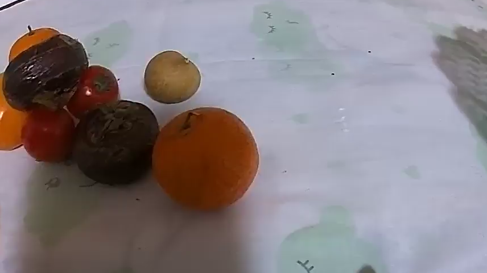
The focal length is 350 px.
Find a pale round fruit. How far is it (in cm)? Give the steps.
Position in the image: (172, 78)
Edge pixels: (143, 77), (201, 77)
Size in the image = 201 - 143 = 58 px
Physical size ≈ 2.9 cm
Depth = focal length × physical size / size in the image = 350 × 2.9 / 58 = 17.5 cm
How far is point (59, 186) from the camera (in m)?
0.14
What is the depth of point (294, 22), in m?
0.22
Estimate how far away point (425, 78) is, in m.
0.19
